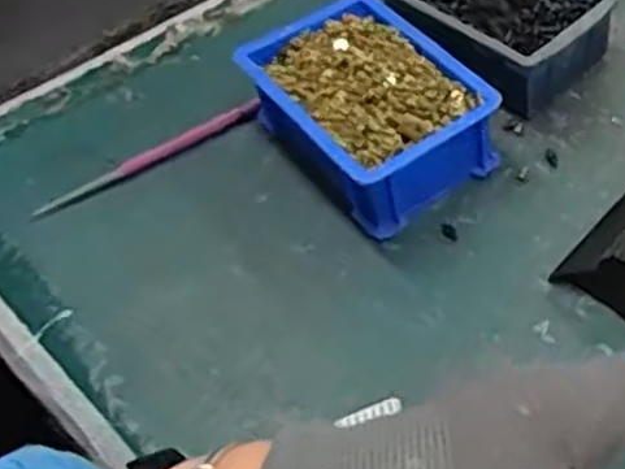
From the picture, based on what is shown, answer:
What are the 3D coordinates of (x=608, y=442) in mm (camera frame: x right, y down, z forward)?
(94, 68, 275)

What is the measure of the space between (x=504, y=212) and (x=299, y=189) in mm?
125

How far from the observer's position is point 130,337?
49.5cm

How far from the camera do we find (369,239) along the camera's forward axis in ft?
1.678

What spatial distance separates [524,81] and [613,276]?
14.6 centimetres

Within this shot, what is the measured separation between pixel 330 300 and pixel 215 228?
0.088 m

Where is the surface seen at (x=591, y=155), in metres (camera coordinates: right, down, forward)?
(0.169, -0.046, 0.511)

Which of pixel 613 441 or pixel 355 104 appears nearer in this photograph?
pixel 613 441

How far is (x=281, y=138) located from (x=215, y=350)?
0.151 m

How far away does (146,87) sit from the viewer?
2.086 feet

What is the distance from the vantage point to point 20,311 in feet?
1.711

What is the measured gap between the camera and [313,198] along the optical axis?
0.536 meters

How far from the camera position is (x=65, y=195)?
1.876 ft

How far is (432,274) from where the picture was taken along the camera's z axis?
1.604 ft

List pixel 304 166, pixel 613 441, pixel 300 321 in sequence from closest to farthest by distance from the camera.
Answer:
pixel 613 441 < pixel 300 321 < pixel 304 166

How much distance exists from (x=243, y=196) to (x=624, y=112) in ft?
0.789

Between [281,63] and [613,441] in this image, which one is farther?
[281,63]

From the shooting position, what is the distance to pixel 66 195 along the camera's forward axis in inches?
22.51

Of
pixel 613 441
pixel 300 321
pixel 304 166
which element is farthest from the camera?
pixel 304 166

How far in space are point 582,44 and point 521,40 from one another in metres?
0.041

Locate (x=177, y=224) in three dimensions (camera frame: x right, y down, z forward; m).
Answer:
(-0.073, -0.008, 0.540)

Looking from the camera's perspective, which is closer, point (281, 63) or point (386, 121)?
point (386, 121)

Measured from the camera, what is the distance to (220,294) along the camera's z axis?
0.503m
